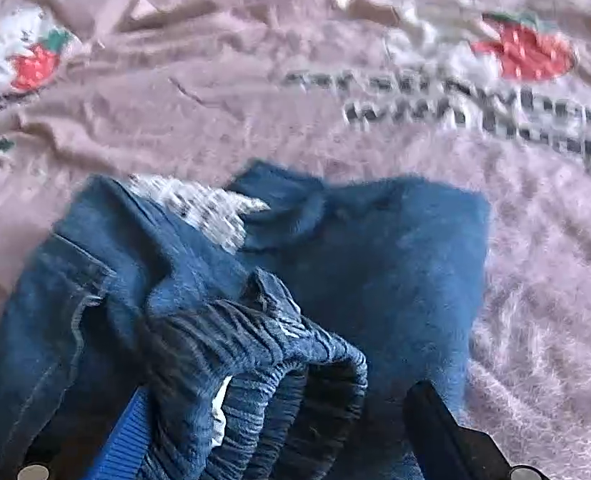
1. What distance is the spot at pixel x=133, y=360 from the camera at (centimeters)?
12.3 centimeters
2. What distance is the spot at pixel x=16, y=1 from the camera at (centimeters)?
49.2 centimeters
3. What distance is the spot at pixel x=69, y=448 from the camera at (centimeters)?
7.4 centimeters
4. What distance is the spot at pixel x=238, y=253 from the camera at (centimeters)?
16.2 centimeters
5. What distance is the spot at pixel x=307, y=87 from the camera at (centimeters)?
28.0 centimeters
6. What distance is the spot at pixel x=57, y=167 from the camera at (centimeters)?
32.8 centimeters
